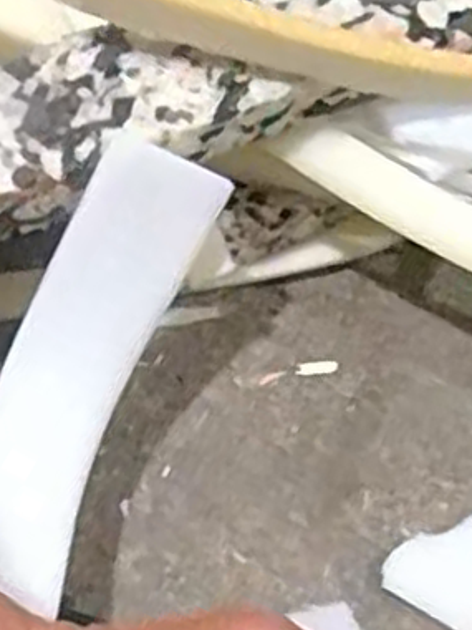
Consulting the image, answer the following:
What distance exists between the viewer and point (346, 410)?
1.764ft

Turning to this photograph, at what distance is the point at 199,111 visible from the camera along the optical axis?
0.473m

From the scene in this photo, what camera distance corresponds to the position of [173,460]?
20.97 inches

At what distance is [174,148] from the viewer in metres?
0.478

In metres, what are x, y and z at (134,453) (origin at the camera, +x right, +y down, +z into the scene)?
(-0.051, 0.071, 0.536)

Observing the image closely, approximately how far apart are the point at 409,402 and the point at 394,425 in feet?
0.050

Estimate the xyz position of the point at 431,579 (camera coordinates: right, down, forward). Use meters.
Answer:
(0.091, 0.123, 0.483)

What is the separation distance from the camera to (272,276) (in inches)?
22.50

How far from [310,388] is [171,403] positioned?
0.073 m

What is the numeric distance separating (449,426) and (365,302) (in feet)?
0.274

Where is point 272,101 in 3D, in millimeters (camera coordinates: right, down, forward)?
(17, -97, 475)

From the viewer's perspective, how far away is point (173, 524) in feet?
1.699

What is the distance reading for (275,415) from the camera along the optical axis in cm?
53.9

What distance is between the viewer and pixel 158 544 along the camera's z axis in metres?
0.514

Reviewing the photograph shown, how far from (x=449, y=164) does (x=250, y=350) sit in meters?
0.143

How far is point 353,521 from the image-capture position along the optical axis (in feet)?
1.662
